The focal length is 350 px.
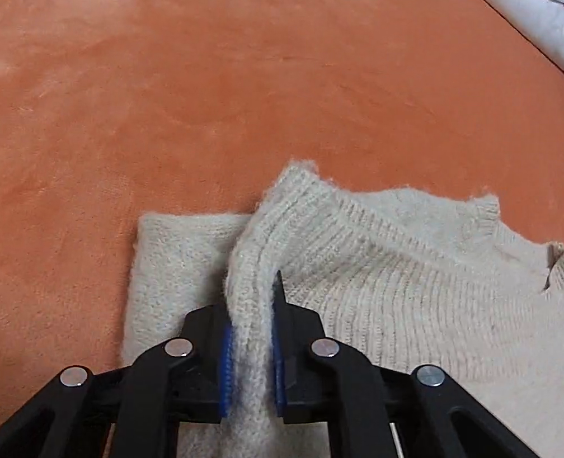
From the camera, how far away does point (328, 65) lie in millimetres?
212

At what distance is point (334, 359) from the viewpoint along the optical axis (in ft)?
0.260

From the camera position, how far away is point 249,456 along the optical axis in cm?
9.5

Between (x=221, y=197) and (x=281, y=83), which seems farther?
(x=281, y=83)

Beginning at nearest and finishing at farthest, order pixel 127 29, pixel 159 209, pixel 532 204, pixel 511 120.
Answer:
pixel 159 209
pixel 127 29
pixel 532 204
pixel 511 120

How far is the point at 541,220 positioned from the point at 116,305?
394 millimetres

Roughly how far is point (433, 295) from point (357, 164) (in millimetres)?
83

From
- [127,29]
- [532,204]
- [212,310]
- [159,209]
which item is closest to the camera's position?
[212,310]

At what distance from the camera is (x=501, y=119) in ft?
1.118

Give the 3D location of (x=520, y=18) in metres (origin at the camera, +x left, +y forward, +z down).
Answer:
(-0.751, 0.715, -0.603)

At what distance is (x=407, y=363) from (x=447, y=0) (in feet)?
2.003

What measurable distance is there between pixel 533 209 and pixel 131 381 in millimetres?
382

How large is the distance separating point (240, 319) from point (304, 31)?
20.5 cm

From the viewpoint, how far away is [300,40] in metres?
0.210

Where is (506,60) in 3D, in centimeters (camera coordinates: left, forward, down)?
(-42.2, 47.9, -29.1)

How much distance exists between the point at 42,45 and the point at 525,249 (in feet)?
1.168

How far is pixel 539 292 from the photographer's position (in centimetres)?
21.8

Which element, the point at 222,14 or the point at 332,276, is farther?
the point at 222,14

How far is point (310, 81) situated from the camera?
197 millimetres

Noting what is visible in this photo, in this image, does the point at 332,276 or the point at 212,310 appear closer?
the point at 212,310

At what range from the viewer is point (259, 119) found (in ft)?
0.547

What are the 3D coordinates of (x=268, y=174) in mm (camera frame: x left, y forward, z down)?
(6, 156, -25)

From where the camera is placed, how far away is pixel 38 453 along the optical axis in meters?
0.047
